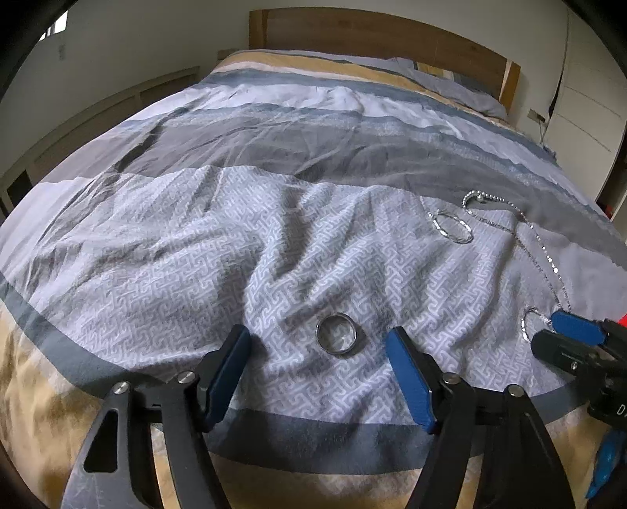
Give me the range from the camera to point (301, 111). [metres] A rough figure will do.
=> 0.34
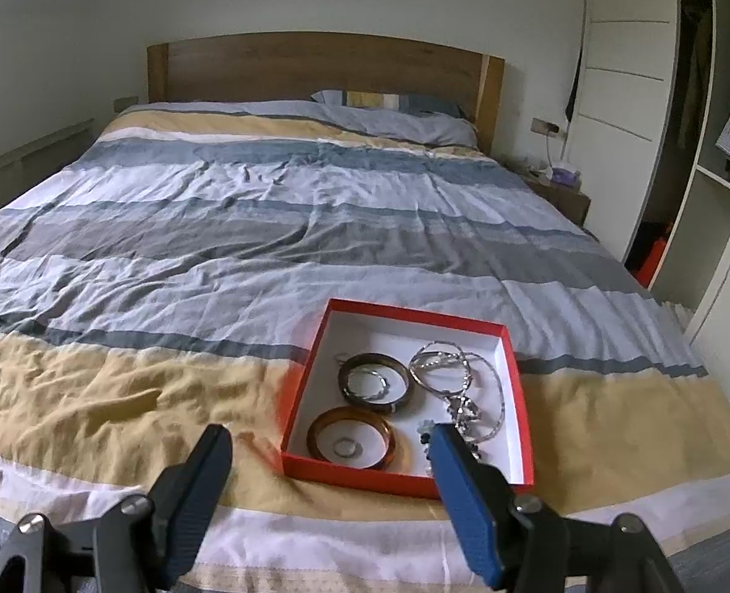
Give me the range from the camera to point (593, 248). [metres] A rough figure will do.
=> 0.74
